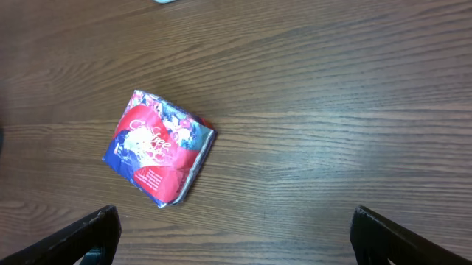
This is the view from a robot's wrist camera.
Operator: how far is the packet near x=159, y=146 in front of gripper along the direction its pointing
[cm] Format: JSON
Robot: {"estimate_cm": 20.1}
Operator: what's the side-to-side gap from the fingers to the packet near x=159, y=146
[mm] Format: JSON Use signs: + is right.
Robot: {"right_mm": -97}
